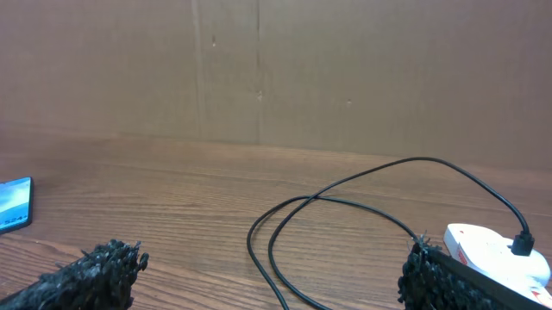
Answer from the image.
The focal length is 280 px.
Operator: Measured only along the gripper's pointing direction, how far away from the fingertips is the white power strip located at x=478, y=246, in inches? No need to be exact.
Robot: 6 inches along the approach axis.
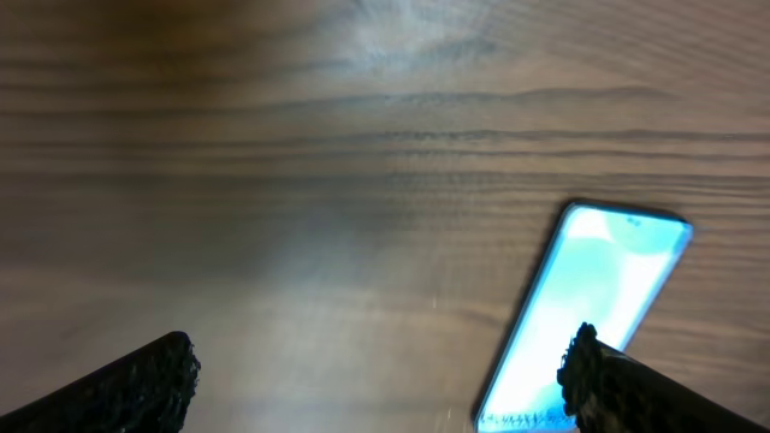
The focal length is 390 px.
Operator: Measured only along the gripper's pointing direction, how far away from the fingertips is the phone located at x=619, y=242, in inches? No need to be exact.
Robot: 4 inches along the approach axis.
